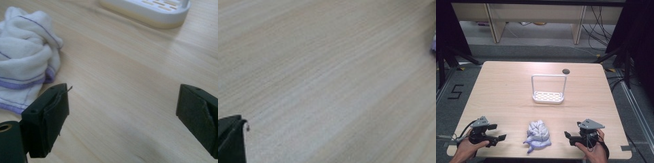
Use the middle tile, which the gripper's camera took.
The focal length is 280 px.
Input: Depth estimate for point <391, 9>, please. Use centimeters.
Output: Approx. 21.2 centimeters.
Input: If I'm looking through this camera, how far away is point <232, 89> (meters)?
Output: Approx. 0.140 meters.
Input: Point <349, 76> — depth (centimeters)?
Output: Approx. 16.4 centimeters.
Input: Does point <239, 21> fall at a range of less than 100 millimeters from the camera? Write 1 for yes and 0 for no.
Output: 0
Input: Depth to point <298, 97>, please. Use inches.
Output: Approx. 5.8 inches.
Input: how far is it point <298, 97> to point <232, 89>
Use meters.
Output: Approx. 0.032 meters.
